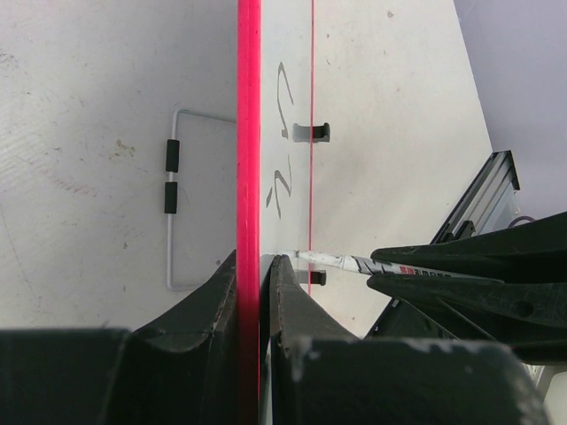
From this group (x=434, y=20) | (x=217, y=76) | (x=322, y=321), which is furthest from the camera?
(x=434, y=20)

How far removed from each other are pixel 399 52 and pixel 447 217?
0.27 m

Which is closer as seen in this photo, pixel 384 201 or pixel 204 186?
pixel 204 186

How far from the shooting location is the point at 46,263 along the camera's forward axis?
0.26m

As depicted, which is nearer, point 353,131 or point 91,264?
point 91,264

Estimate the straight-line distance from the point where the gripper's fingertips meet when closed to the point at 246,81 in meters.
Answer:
0.07

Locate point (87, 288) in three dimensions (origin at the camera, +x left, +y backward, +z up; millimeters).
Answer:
(145, -276, -56)

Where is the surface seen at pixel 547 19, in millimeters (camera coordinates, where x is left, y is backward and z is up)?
(-407, -600, 298)

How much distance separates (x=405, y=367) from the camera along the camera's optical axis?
0.03 m

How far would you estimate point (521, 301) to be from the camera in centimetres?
19.1

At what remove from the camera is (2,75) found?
0.787 feet

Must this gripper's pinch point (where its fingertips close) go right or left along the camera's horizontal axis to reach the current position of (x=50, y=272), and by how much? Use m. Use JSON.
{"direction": "left", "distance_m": 0.153}

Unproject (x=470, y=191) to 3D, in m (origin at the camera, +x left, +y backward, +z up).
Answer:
(-0.326, -0.676, 0.036)

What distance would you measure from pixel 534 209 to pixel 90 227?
84.9cm

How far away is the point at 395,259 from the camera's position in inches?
9.10

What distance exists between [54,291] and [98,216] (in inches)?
2.39

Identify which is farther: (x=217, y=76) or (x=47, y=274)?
(x=217, y=76)

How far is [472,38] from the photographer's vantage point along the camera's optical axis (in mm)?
677

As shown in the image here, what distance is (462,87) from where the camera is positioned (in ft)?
2.11

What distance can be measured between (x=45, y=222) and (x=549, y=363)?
322 mm

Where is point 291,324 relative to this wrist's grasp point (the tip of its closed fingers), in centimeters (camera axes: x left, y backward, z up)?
(-1.1, 6.9, -0.5)

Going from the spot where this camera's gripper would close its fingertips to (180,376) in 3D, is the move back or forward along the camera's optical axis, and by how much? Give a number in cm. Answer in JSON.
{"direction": "back", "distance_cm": 10.2}

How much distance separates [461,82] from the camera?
643 mm

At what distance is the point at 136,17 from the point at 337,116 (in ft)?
0.78

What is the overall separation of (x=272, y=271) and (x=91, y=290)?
0.703 ft

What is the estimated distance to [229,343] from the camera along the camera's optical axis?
0.08m

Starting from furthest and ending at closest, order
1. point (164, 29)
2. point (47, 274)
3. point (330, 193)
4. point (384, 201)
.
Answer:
1. point (384, 201)
2. point (330, 193)
3. point (164, 29)
4. point (47, 274)
